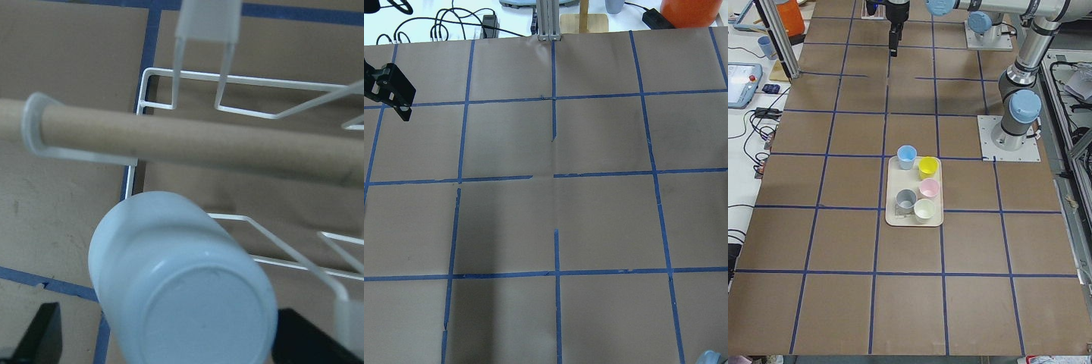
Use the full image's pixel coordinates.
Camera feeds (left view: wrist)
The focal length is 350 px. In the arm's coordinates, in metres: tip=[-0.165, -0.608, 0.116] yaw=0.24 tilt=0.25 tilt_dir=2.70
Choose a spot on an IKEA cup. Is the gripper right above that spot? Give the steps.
IKEA cup: at (179, 296)
Spot straight below the gripper: (166, 311)
Offset right in the picture ~ 0.010 m
Offset up in the picture ~ 0.019 m
Picture right, in the arm's axes = (cos(yaw), sin(yaw)) = (cos(0.24), sin(0.24)) = (0.971, 0.238)
Picture up, in the arm's axes = (-sin(yaw), cos(yaw)) = (-0.238, 0.971)
Move = offset right * picture right + offset up * picture up = 0.010 * (0.971, 0.238) + 0.019 * (-0.238, 0.971) = (0.005, 0.021) m
New position = tip + move = (-0.165, -0.608) + (0.005, 0.021) = (-0.160, -0.587) m
Length of the move = sqrt(0.005**2 + 0.021**2) = 0.022 m
Lined up (within 0.02 m)? 0.022 >= 0.02, so no
